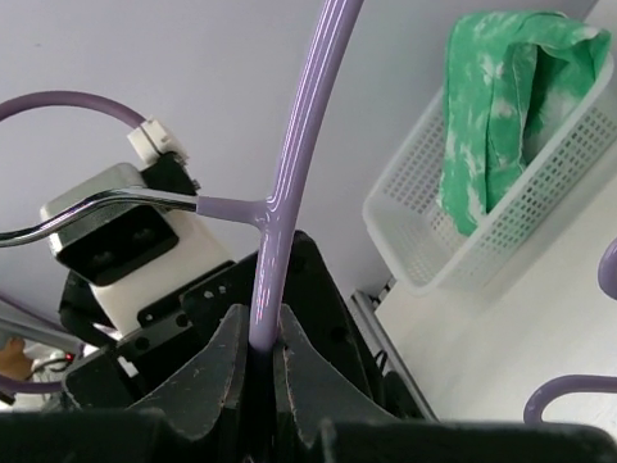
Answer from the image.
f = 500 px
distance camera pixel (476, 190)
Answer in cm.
64.0 centimeters
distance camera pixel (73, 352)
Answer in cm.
84.4 centimeters
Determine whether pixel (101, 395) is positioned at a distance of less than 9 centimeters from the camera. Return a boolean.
False
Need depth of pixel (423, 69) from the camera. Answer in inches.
31.5 inches
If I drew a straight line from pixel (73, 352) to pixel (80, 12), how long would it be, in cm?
54.9 centimeters
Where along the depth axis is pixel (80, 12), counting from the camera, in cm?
64.9 centimeters
